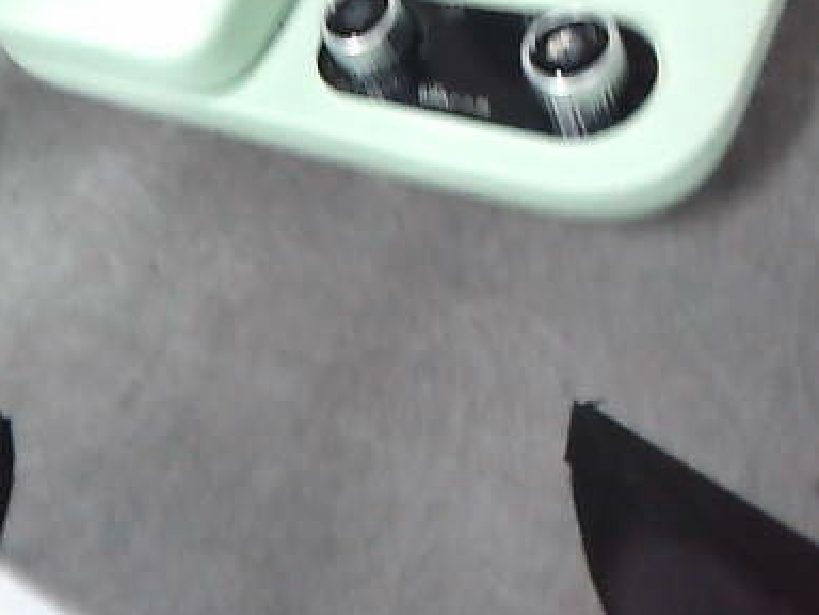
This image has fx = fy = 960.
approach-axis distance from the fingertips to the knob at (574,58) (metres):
0.216
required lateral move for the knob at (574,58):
right
